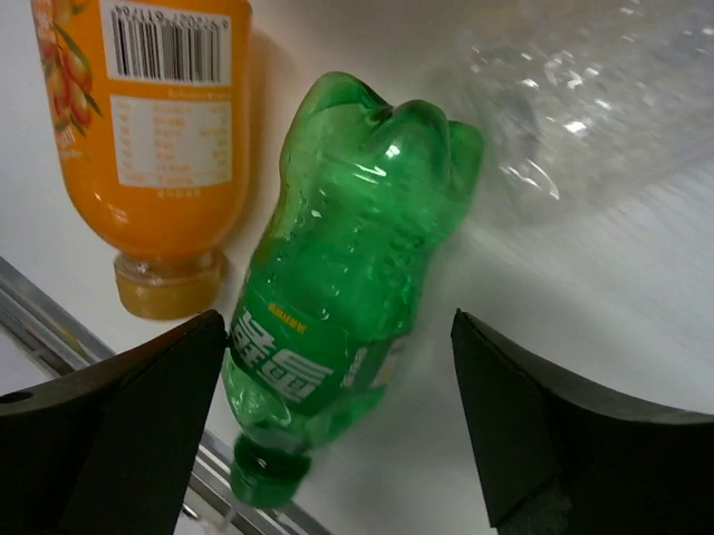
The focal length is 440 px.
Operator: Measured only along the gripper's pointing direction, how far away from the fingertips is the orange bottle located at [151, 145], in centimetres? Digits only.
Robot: 3.1
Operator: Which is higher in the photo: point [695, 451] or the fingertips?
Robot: the fingertips
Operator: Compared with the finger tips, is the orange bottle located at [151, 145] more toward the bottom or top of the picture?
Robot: top
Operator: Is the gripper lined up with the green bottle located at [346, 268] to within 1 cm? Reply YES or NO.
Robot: NO
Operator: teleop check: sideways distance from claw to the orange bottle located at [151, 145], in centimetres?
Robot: left 5.6
